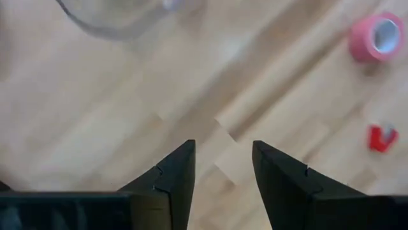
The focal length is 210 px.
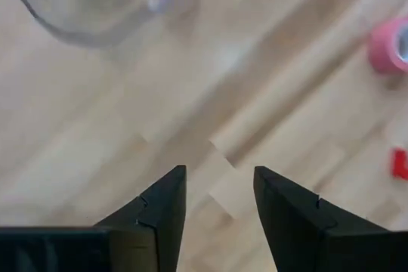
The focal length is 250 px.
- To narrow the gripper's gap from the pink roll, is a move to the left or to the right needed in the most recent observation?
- Right
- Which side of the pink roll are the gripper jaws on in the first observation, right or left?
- Left
